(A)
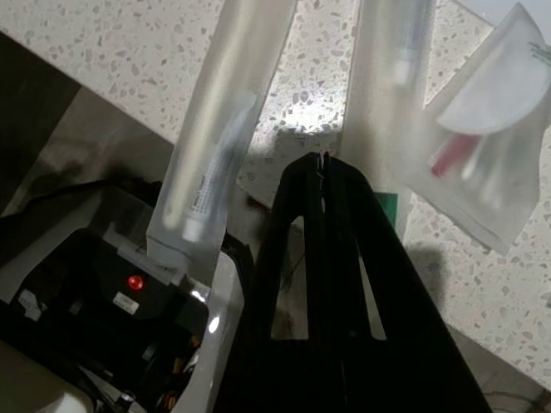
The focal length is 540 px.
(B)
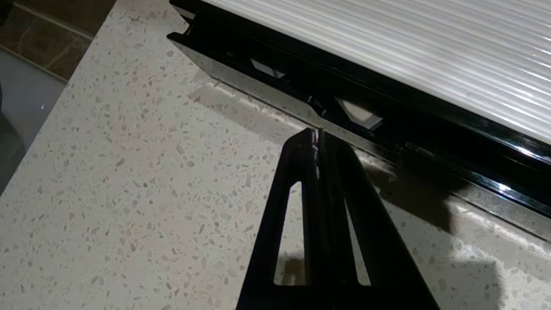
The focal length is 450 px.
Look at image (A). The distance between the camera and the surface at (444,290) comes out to twenty-six centimetres.
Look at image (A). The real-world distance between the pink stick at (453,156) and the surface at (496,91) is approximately three centimetres.
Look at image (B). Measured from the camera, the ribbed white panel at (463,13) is eighteen centimetres away.
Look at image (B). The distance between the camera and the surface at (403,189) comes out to twenty-three centimetres.
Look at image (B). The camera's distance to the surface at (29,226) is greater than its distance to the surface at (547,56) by thirteen centimetres.
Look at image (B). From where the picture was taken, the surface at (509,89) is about seventeen centimetres away.
